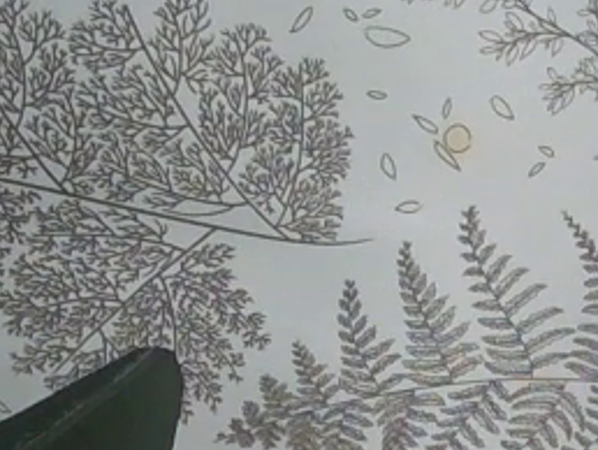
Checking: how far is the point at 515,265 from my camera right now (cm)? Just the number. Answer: 24.4
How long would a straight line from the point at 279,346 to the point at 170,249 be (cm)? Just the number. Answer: 3.8
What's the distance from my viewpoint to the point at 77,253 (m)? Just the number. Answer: 0.221
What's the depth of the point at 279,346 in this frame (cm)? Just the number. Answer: 23.7
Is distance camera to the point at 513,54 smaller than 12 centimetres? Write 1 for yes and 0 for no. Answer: 0
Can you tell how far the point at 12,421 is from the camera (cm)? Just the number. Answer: 11.3
